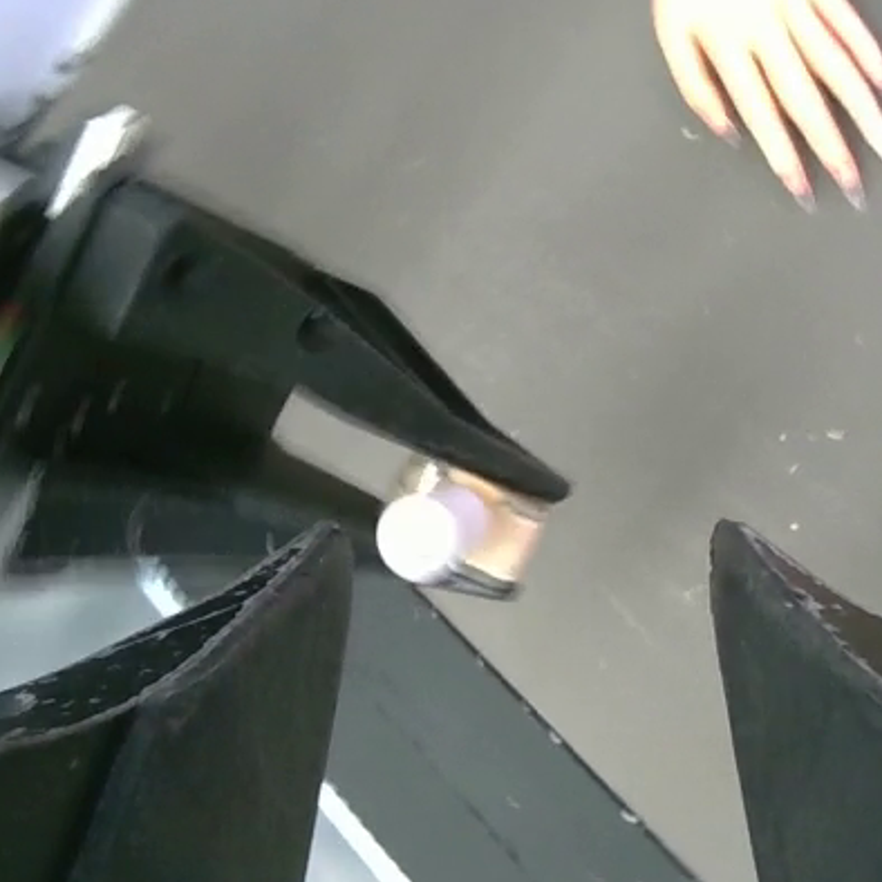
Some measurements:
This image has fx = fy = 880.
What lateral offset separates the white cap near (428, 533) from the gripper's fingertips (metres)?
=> The sideways correction needed to align the end effector with the white cap near (428, 533) is 0.023 metres to the left.
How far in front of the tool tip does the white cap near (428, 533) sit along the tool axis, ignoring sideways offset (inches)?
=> For the fingertips to be even with the white cap near (428, 533), the arm must advance 0.9 inches.
